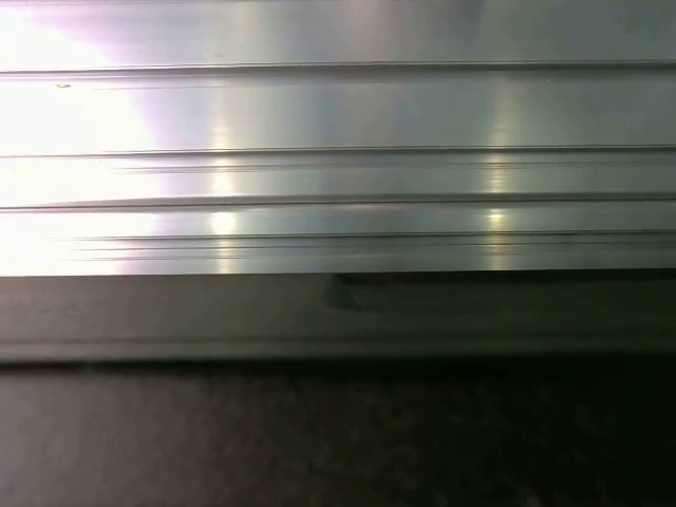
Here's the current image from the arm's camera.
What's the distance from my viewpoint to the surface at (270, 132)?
19.4 centimeters
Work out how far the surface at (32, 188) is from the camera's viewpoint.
20.2 centimeters
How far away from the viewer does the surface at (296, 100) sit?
19.2 centimeters
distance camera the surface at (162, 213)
20.7 centimeters
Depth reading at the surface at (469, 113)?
19.4 centimeters
